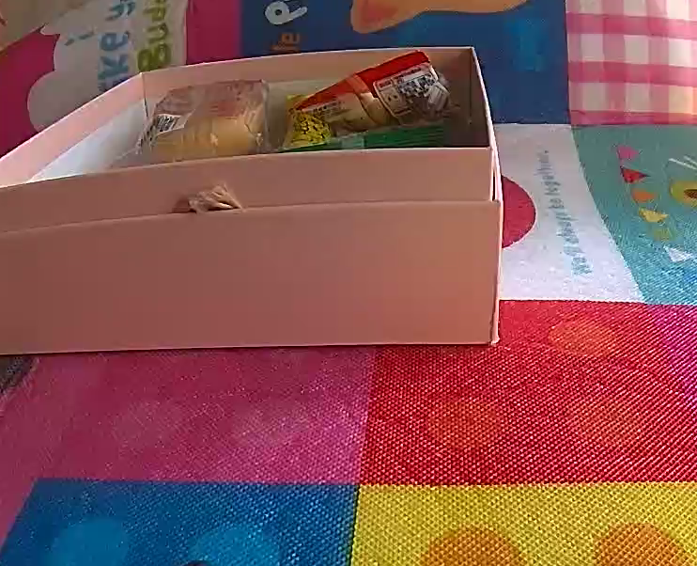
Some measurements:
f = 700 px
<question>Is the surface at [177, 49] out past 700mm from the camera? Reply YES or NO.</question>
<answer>NO</answer>
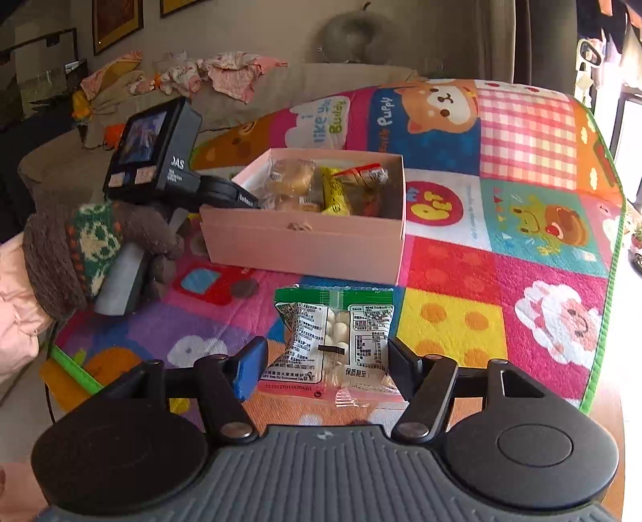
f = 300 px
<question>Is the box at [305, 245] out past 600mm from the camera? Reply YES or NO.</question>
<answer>NO</answer>
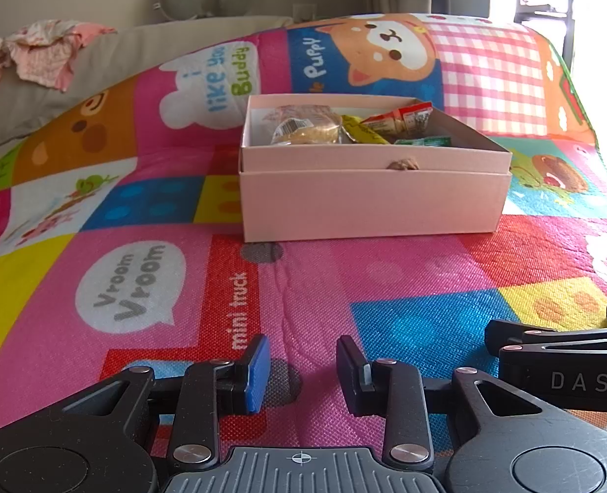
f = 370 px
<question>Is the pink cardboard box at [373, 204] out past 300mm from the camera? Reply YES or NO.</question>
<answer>NO</answer>
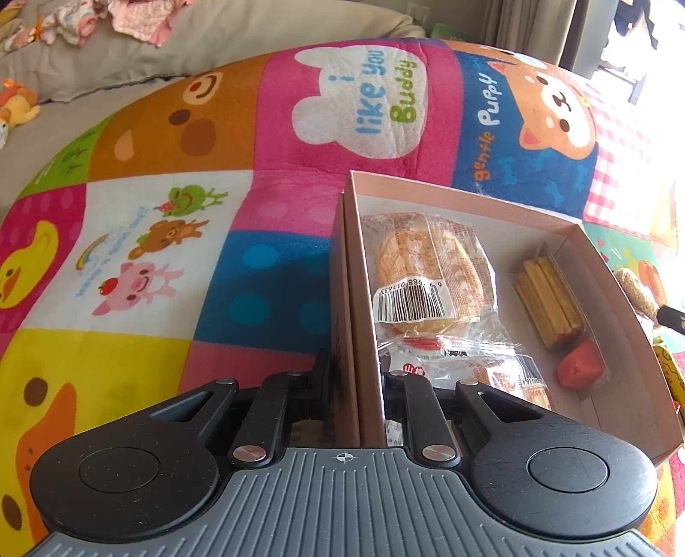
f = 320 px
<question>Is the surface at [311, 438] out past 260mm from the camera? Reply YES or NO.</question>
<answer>NO</answer>
